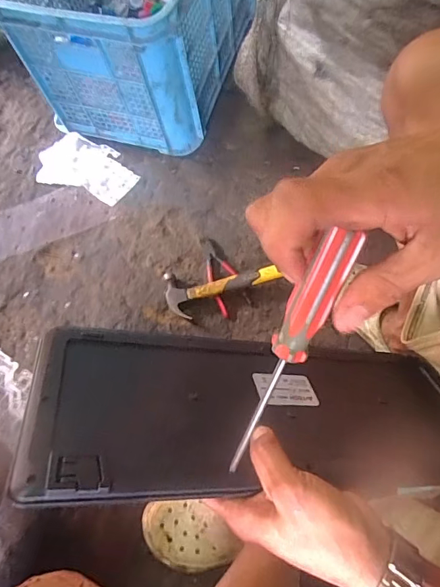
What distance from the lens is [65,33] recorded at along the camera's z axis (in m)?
0.69

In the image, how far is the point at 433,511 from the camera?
0.40 m

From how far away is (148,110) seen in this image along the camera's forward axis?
32.18 inches

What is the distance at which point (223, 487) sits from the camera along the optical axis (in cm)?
29.7

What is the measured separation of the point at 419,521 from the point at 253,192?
0.63 metres

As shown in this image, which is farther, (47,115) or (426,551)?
(47,115)

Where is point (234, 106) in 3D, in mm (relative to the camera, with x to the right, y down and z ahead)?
(36, -422, 963)

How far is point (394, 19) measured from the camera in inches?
19.92

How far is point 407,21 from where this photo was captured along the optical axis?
1.627ft

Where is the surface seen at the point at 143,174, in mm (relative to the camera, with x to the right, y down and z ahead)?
(-156, -248, 904)

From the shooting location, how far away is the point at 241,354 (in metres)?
0.43

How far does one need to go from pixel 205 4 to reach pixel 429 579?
0.90 metres

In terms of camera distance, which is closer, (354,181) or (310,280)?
(354,181)

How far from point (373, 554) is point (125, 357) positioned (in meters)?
0.24

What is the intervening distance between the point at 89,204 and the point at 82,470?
703 millimetres

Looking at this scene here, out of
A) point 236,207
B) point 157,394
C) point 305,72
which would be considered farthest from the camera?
point 236,207

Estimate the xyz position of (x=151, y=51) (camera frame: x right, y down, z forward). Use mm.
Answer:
(-106, -384, 685)

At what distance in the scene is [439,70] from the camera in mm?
342

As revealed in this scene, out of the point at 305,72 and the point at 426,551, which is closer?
the point at 426,551

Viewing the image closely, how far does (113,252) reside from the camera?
0.84m

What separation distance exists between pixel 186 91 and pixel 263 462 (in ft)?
2.36

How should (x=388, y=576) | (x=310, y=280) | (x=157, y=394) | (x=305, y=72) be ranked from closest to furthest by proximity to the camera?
(x=310, y=280)
(x=388, y=576)
(x=157, y=394)
(x=305, y=72)

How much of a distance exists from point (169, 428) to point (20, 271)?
0.63 m
